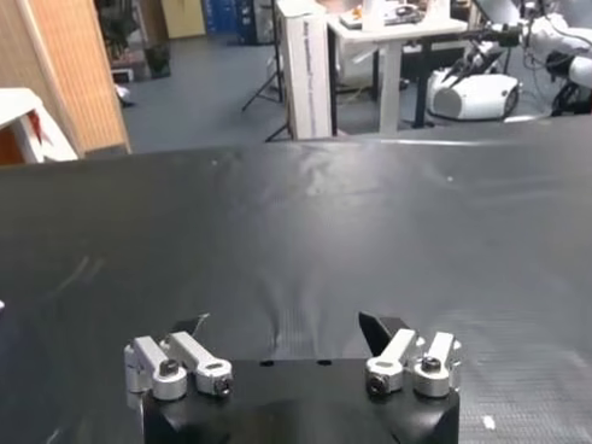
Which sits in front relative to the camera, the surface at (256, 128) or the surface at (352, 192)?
The surface at (352, 192)

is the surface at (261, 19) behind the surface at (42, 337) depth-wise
Yes

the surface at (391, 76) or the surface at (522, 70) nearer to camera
The surface at (391, 76)

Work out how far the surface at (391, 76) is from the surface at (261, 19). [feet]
15.5 ft

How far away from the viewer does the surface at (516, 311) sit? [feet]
0.9 ft

